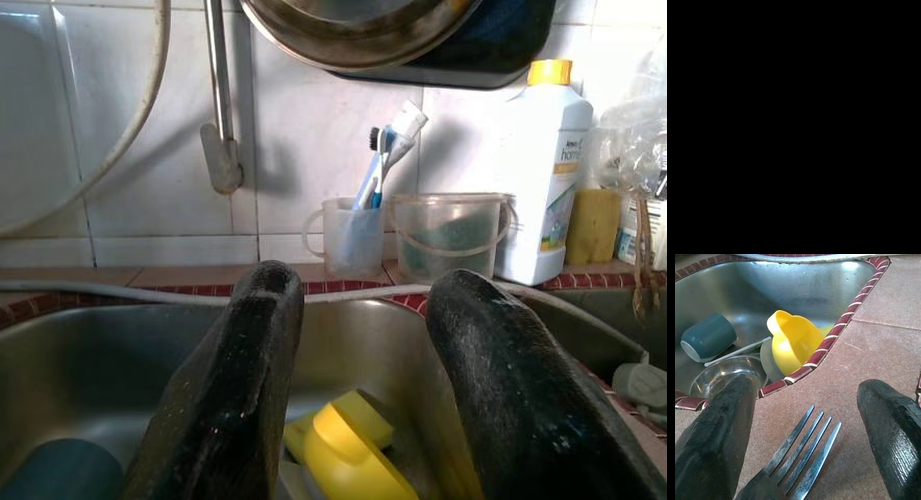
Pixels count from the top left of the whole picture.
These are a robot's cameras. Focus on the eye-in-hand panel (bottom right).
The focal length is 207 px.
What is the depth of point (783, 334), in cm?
27.2
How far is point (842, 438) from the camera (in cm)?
10.3
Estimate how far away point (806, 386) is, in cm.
13.4
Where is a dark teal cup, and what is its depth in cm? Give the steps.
Location: (708, 336)
Edges: (687, 354), (729, 322)
Size in pixels = √((729 − 687)² + (354 − 322)²) = 53 px
Actual size ≈ 10.9 cm
Depth = focal length × actual size ÷ size in pixels = 207 × 10.9 ÷ 53 = 42.6 cm
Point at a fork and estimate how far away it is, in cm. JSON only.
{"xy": [803, 463], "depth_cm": 9.7}
